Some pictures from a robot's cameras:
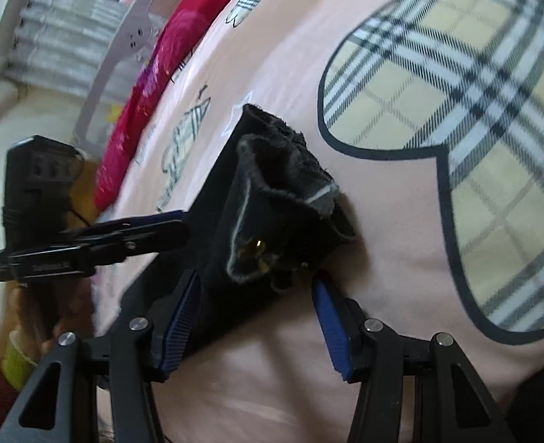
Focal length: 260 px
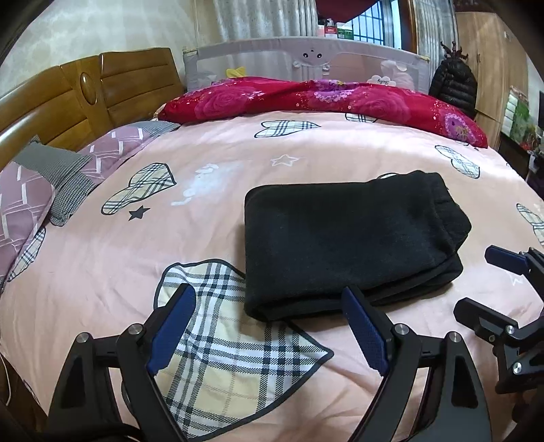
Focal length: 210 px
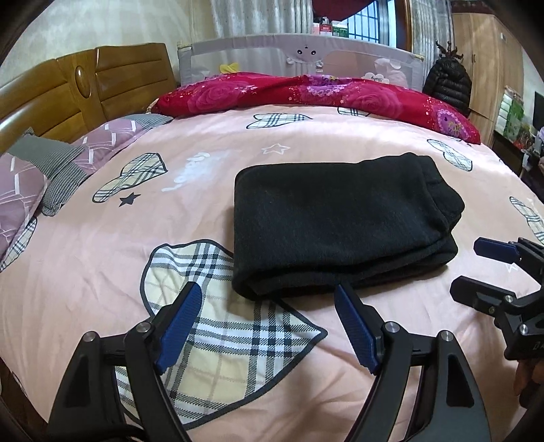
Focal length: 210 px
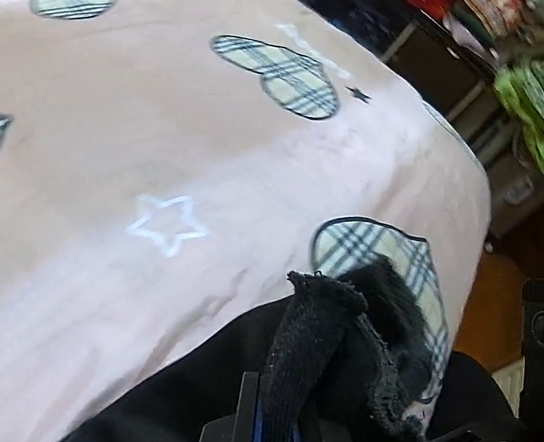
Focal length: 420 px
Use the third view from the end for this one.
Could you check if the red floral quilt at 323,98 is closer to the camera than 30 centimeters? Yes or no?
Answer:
No
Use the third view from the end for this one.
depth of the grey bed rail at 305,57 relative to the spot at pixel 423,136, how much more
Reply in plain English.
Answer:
The grey bed rail at 305,57 is farther from the camera than the spot at pixel 423,136 by 60.0 centimeters.
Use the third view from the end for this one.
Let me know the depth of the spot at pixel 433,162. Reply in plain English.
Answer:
Relative to the camera, the spot at pixel 433,162 sits at a depth of 41.7 centimeters.
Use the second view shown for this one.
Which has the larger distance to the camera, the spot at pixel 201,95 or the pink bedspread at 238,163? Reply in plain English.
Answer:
Between the pink bedspread at 238,163 and the spot at pixel 201,95, the one that lies farther from the camera is the spot at pixel 201,95.
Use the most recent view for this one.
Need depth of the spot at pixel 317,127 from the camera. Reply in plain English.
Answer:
The distance from the camera to the spot at pixel 317,127 is 56.5 centimeters.
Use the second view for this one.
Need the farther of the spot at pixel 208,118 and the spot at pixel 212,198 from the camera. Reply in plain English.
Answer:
Between the spot at pixel 208,118 and the spot at pixel 212,198, the greater distance from the camera belongs to the spot at pixel 208,118.
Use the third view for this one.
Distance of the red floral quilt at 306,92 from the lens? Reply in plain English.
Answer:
The distance between the lens and the red floral quilt at 306,92 is 70.8 centimeters.
